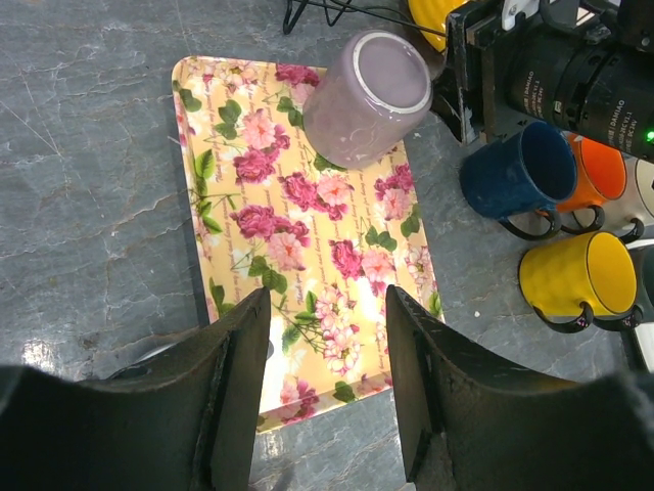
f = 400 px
Find the distance between the tray at (308, 247) and the camera.
1. 13.4 in
2. 4.8 in
3. 22.6 in
4. 8.0 in
1
Estimate the distance between the camera and the mug at (368, 97).
1. 17.5 in
2. 11.5 in
3. 40.1 in
4. 26.5 in
2
Is distance camera to pixel (243, 320) smaller than 6.6 in?
1. No
2. Yes
2
Tell me how much more distant pixel (91, 117) is than pixel (451, 372).
1. 8.4 in
2. 4.8 in
1
What depth does the camera see pixel (164, 325) at?
1. 11.1 in
2. 3.5 in
3. 6.2 in
1
